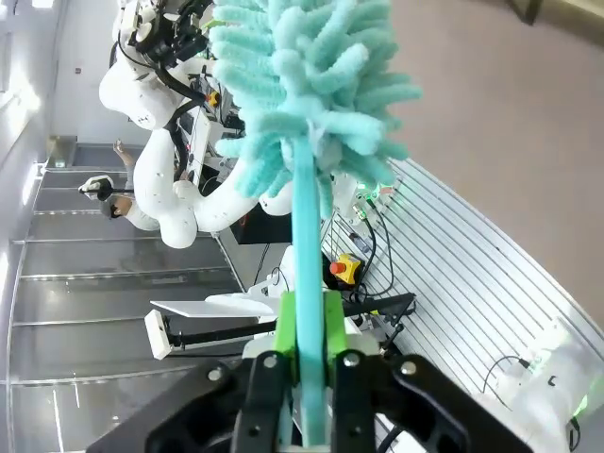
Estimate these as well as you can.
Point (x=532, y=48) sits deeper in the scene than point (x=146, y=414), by 37.0 cm.
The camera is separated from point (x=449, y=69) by 60.7 cm.
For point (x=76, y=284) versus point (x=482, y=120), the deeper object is point (x=76, y=284).
